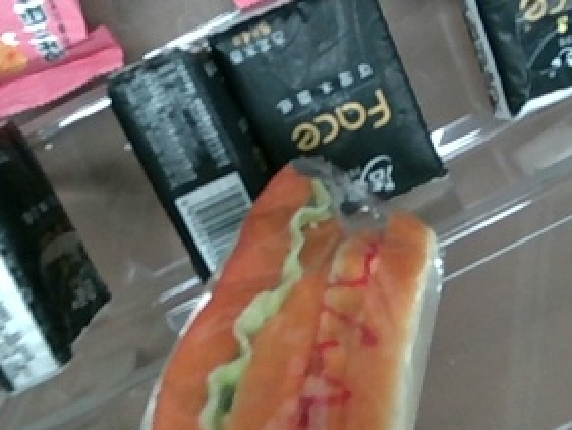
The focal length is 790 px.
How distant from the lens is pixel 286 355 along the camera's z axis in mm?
161

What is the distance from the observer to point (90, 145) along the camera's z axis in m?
0.358

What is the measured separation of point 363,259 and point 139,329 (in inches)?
7.78

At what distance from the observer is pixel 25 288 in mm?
233

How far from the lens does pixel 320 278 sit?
0.182 meters

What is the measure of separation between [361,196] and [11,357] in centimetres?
11.4

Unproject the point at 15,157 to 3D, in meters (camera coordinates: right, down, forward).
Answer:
(-0.086, -0.018, 0.254)

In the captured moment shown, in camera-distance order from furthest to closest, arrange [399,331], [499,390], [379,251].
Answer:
[499,390] > [379,251] > [399,331]

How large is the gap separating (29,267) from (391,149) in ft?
0.381

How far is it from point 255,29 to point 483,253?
7.52 inches

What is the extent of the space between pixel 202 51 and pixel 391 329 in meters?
0.110

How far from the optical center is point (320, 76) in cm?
24.2

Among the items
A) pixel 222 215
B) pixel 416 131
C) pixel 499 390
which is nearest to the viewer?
pixel 222 215

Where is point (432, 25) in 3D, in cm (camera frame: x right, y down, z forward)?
(6.7, -8.6, 35.2)

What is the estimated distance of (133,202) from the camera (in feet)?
1.192

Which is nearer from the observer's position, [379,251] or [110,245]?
[379,251]

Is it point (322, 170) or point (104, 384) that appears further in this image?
point (104, 384)

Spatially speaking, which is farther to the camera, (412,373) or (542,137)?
(542,137)

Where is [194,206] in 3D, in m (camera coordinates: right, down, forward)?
(-0.026, -0.002, 0.228)

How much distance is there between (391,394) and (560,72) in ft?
0.453

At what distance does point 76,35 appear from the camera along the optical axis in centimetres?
29.3

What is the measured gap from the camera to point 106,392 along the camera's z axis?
23.9cm

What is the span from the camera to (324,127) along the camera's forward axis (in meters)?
0.246
